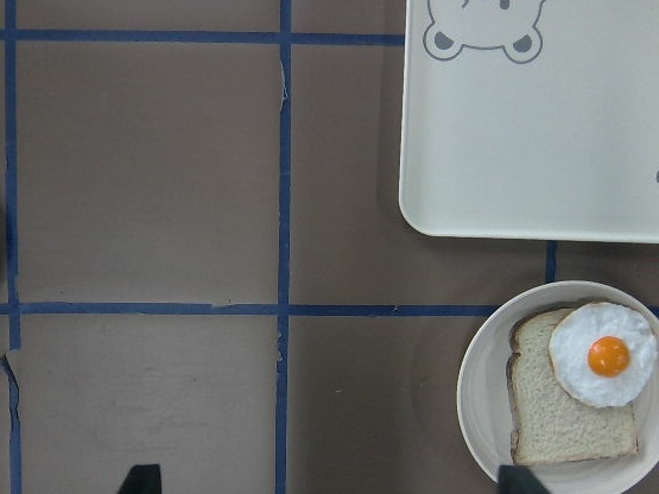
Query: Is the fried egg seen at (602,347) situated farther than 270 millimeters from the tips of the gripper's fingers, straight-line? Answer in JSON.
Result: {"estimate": true}
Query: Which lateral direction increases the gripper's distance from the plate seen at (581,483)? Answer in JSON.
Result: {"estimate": "left"}
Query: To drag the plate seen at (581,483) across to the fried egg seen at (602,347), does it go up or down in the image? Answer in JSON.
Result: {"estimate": "up"}
